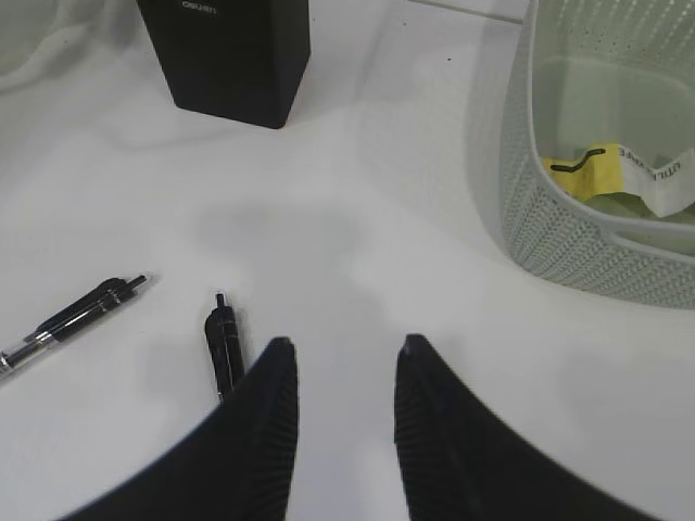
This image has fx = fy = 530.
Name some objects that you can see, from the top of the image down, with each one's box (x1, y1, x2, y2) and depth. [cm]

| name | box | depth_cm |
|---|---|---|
| black box | [138, 0, 311, 128] | 29.6 |
| mesh basket | [501, 0, 695, 308] | 36.6 |
| yellow and white wrapper | [543, 143, 695, 217] | 30.6 |
| black pen | [0, 276, 148, 380] | 28.1 |
| black pen | [204, 293, 245, 402] | 27.3 |

